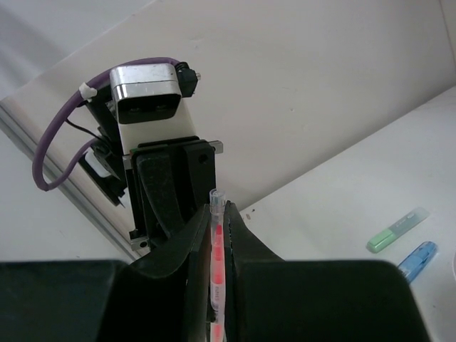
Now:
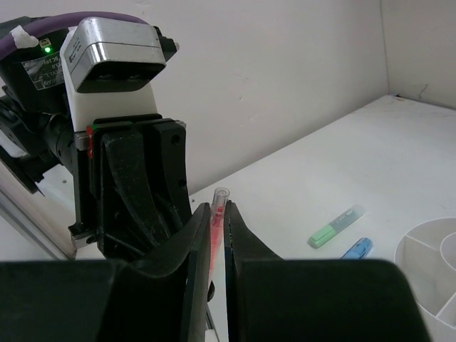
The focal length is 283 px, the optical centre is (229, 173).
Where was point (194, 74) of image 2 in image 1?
[245, 93]
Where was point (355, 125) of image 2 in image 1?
[417, 122]
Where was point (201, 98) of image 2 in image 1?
[254, 114]
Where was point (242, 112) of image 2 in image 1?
[295, 123]
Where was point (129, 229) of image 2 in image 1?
hidden
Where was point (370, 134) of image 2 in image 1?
[435, 131]
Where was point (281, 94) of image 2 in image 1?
[332, 100]
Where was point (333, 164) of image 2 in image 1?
[393, 166]
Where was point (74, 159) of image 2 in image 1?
moved
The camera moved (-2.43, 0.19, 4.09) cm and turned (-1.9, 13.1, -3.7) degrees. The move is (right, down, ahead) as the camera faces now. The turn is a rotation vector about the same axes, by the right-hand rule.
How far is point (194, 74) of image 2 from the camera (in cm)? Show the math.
In image 1: (245, 93)
Lens distortion: small
With the camera's turn undone = (245, 93) rotated by (1.9, -13.1, 3.7) degrees = (185, 81)
Shift in x = 185 - 194 = -9 px, too small to triangulate
Estimated depth ≈ 65.3 cm
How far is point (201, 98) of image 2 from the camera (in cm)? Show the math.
In image 1: (254, 114)
Lens distortion: small
With the camera's turn undone = (254, 114) rotated by (1.9, -13.1, 3.7) degrees = (193, 103)
Shift in x = 193 - 201 = -8 px, too small to triangulate
Estimated depth ≈ 68.2 cm
